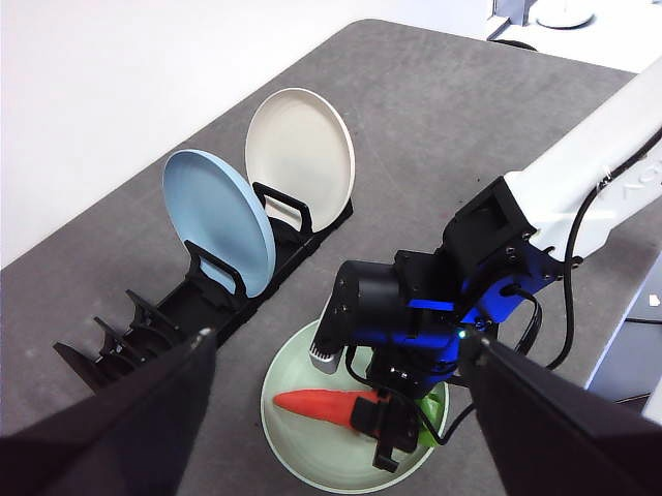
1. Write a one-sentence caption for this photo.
A robot arm works over a dish on a dark grey table beside a black rack.
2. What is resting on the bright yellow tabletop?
The tabletop is dark grey, not yellow.
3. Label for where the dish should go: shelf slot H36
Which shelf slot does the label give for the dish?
Slot H36
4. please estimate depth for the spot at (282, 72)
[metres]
1.026
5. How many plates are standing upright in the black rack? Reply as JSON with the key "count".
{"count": 2}
